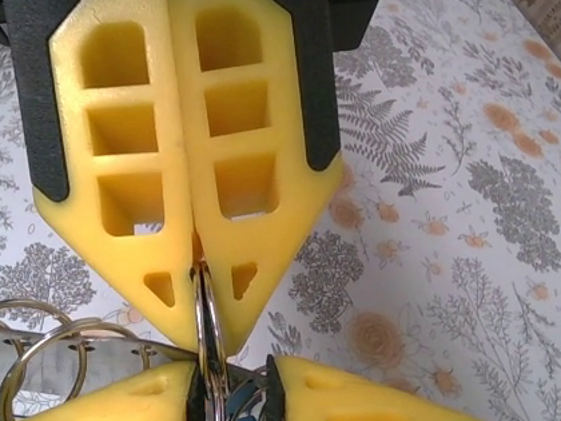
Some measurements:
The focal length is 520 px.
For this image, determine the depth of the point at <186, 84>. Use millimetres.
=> The depth is 84 mm.
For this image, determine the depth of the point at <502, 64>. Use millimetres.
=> The depth is 648 mm.
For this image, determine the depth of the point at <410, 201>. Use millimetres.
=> The depth is 466 mm.
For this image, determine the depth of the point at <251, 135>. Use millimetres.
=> The depth is 87 mm.
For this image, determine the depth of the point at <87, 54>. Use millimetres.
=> The depth is 83 mm.
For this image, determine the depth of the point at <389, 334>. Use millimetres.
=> The depth is 381 mm.
